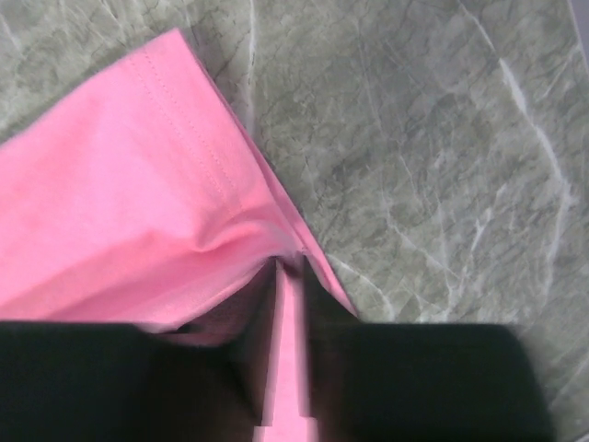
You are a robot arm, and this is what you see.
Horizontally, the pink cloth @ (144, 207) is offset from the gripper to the left.
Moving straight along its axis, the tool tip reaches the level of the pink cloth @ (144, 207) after 2.1 centimetres.
